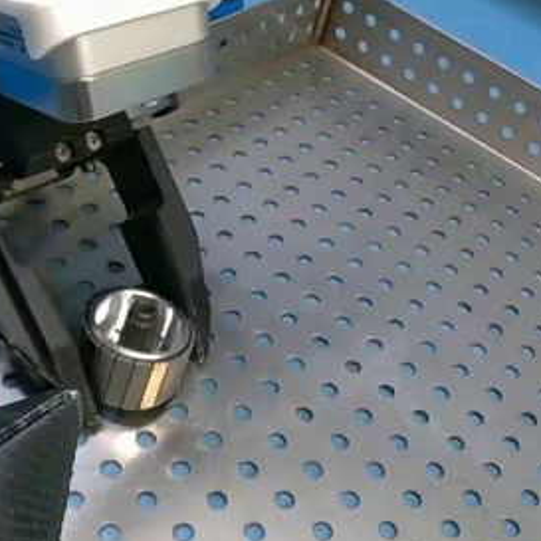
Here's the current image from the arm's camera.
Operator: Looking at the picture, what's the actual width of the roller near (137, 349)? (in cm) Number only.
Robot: 2.9
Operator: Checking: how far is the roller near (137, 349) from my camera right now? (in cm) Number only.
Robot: 23.9
